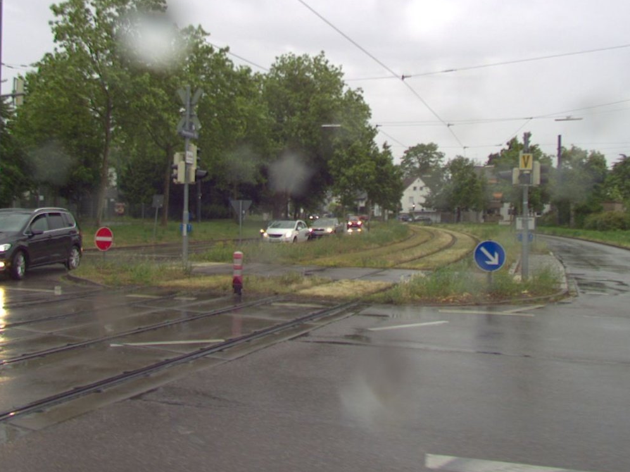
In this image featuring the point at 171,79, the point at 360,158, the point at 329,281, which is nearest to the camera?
the point at 329,281

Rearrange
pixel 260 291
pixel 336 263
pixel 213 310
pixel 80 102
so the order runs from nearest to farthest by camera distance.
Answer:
pixel 213 310
pixel 260 291
pixel 336 263
pixel 80 102

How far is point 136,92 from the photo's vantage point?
30002 mm

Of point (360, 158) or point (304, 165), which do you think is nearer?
point (360, 158)

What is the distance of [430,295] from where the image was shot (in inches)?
494

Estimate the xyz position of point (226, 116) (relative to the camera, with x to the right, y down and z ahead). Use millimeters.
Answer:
(-5744, -7501, 40235)

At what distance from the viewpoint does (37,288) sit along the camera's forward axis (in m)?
13.2

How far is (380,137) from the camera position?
42.9 m

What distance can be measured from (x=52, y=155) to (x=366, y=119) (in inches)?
1155

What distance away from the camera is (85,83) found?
102 feet

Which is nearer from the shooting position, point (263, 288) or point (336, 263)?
point (263, 288)

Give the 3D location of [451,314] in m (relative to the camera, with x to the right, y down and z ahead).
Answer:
(2.60, 1.44, 12.45)

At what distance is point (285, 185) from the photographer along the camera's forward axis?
59.8m

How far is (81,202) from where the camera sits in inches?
1878

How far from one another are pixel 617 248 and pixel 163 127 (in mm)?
28004

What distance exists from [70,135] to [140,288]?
32052mm

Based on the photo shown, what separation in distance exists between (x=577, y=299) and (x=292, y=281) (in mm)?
6165

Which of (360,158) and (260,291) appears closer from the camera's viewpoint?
(260,291)

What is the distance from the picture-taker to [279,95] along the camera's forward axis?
183 ft

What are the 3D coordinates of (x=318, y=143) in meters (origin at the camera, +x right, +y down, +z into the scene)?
(0.26, -7.84, 54.75)

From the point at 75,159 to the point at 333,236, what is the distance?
19.5m

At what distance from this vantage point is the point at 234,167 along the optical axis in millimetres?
52257

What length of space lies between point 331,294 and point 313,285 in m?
1.85
